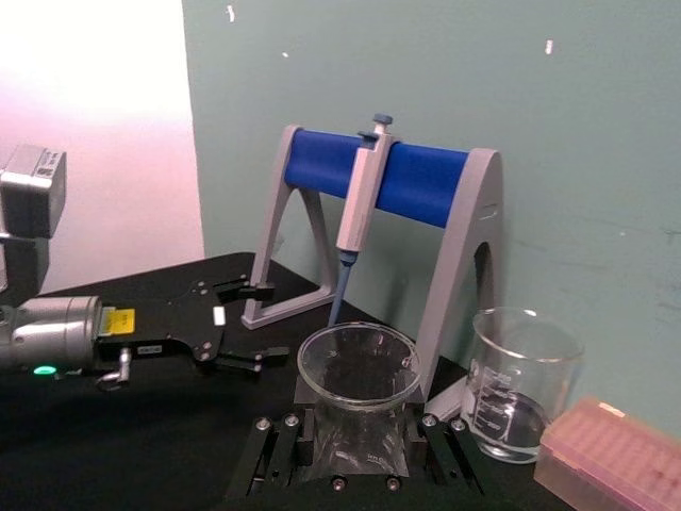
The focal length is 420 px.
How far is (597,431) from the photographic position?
352 millimetres

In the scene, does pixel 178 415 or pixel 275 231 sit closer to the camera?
pixel 178 415

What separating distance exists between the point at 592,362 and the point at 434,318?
6.70 inches

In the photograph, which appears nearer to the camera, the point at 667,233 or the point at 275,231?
the point at 667,233

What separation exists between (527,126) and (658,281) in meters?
0.18

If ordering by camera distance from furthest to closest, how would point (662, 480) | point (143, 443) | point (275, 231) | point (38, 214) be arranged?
1. point (275, 231)
2. point (143, 443)
3. point (662, 480)
4. point (38, 214)

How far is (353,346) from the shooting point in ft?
0.57

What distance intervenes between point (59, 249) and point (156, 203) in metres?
0.23

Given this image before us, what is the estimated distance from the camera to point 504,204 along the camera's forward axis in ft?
1.44

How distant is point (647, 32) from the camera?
32.1cm

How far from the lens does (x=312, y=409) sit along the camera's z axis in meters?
0.15

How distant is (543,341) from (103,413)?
44.3cm

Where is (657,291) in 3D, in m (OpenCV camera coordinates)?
(0.269, 0.030, 0.349)

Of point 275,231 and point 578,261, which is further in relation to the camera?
point 275,231

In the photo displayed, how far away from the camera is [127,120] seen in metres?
0.91

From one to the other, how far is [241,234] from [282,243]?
16.8 cm

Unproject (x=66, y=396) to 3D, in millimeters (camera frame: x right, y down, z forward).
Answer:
(-291, 151, 444)

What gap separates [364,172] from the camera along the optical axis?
1.340ft

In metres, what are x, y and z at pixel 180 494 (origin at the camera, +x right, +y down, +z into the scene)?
(-0.129, 0.196, 0.340)

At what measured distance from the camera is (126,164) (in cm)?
94.3

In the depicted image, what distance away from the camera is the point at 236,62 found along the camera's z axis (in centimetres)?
79.8

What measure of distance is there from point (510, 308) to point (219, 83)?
73.5cm

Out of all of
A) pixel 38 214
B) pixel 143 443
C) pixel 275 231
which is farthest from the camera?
pixel 275 231
